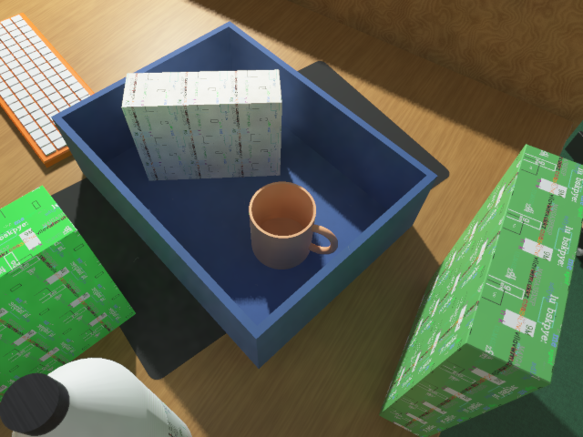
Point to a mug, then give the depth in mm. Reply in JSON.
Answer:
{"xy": [285, 218], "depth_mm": 672}

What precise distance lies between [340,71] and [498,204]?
1.727ft

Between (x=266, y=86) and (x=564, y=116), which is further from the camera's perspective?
(x=564, y=116)

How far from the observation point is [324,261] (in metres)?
0.64

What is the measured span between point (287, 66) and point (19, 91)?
1.485ft

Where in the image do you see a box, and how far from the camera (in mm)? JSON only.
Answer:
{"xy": [494, 301], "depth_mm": 318}

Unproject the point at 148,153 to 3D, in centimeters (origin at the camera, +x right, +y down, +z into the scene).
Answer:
(-19.7, -9.0, 64.9)

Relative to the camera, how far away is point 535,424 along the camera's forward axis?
135.6cm

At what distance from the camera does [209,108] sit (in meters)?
0.59

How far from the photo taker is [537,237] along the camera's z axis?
13.62 inches

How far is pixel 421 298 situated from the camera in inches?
24.54

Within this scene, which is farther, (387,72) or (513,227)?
(387,72)

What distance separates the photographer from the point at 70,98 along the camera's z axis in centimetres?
76.5

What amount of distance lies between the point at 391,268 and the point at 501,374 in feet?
1.10

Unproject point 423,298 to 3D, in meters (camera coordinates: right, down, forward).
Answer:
(0.173, 0.105, 0.617)

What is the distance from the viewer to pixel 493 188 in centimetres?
72.3

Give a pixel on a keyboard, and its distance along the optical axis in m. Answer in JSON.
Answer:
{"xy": [36, 86], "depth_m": 0.776}

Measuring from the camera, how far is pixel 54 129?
2.392 feet

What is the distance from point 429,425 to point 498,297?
0.23 meters
